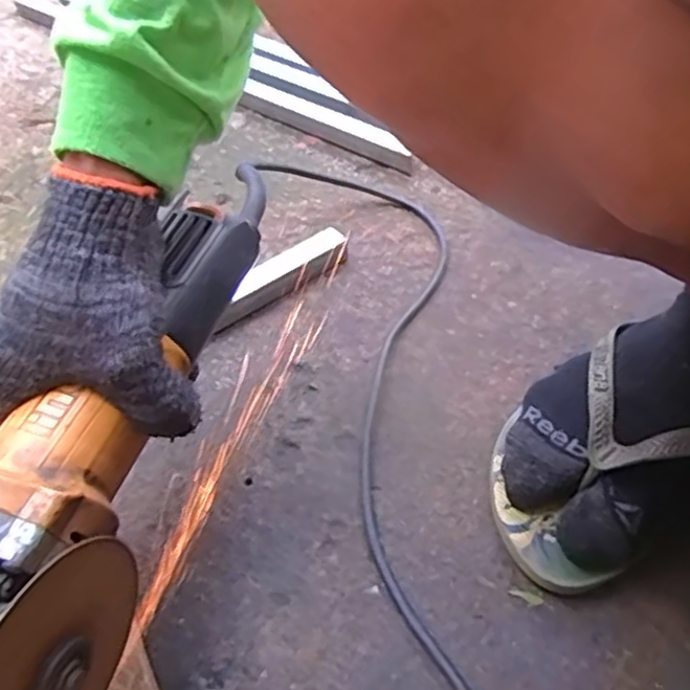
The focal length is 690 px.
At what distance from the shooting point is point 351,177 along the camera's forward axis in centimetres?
61.8

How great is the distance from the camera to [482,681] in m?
0.333

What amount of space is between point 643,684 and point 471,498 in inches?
4.97

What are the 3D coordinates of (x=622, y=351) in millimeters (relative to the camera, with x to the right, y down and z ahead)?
(166, 4, 398)

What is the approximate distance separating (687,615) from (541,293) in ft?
0.787

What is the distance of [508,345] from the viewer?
18.62 inches

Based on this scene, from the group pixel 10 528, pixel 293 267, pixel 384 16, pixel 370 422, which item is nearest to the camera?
pixel 384 16

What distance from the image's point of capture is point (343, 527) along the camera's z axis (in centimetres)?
39.6

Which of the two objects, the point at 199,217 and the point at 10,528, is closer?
the point at 10,528

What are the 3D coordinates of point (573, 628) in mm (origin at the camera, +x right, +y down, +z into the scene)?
(117, 145, 345)

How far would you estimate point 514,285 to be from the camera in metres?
0.511

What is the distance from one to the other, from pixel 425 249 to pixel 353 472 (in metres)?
0.207

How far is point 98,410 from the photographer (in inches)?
12.46

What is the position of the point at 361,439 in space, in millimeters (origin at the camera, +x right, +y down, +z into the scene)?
(12, 59, 431)

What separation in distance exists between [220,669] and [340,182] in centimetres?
40.2

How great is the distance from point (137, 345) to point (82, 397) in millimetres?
37

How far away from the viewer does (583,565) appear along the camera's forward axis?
346mm

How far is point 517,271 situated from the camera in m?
0.519

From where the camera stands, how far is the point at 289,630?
0.360 m

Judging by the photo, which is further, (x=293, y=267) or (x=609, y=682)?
(x=293, y=267)

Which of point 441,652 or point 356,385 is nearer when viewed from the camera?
point 441,652

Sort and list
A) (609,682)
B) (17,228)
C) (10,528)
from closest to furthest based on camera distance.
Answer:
(10,528) < (609,682) < (17,228)

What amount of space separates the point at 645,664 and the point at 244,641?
0.201 meters
